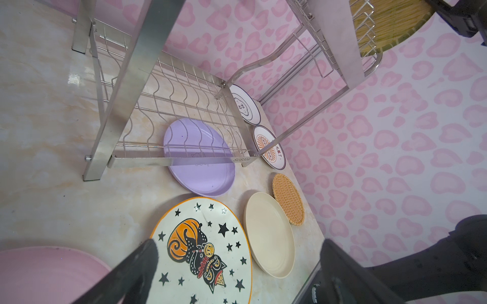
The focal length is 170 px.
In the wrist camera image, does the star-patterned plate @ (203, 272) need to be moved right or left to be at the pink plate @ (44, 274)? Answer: left
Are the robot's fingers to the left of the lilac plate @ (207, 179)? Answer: no
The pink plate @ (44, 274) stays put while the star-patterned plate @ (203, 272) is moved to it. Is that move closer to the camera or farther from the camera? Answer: closer
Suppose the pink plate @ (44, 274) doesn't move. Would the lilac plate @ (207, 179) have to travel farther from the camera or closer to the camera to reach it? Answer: closer
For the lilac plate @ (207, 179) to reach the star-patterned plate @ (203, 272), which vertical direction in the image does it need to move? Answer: down
